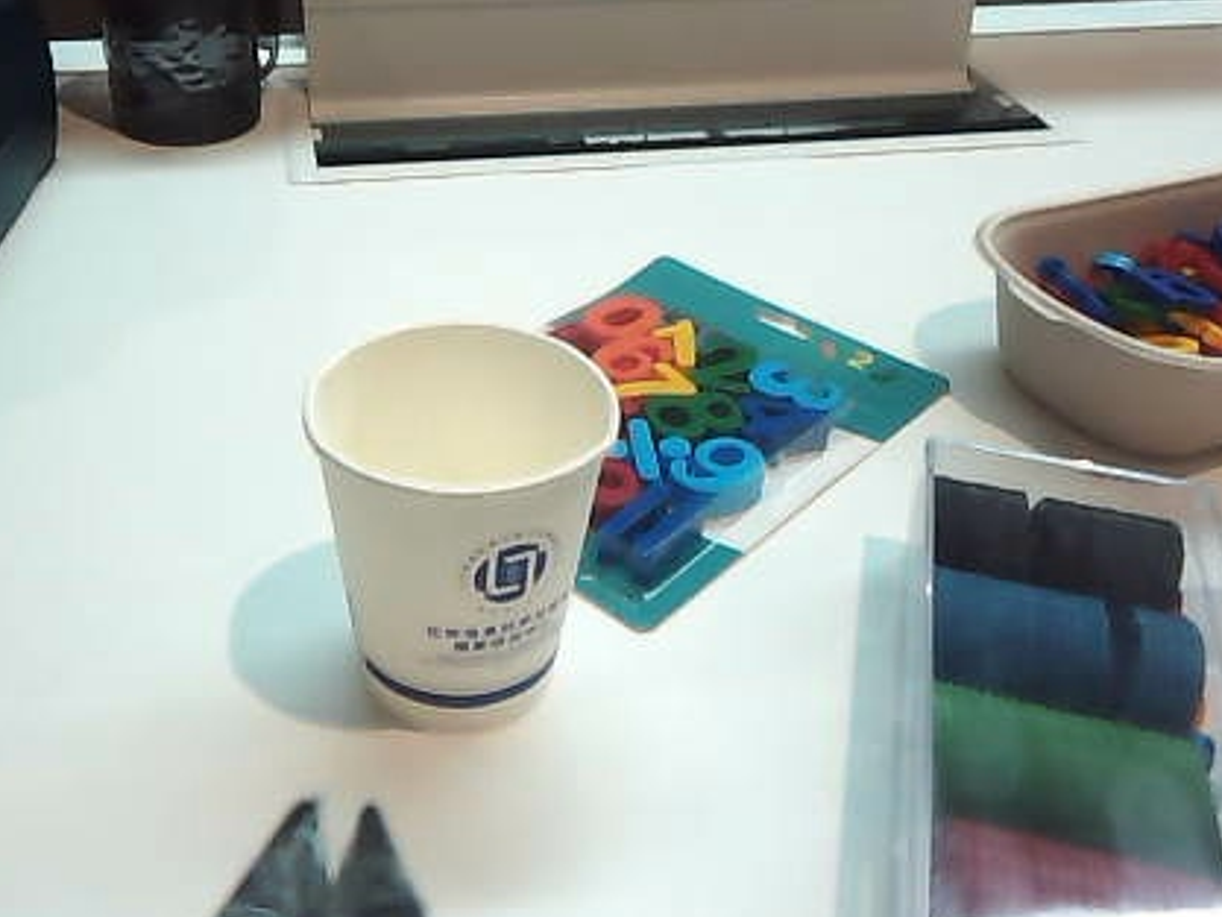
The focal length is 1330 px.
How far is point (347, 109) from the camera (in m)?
0.69
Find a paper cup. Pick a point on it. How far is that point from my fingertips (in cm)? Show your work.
Where the fingertips would meet: at (331, 859), depth ≈ 9.5 cm
Paper cup: at (461, 517), depth ≈ 29.2 cm
Ahead = object depth - fingertip depth = 29.2 - 9.5 = 19.7 cm
Right of the fingertips ≈ 0.9 cm
Down from the fingertips ≈ 0.4 cm
Distance = √(ahead² + right² + down²) = √(19.7² + 0.9² + 0.4²) = 19.7 cm
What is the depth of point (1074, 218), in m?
0.50
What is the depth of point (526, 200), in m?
0.60
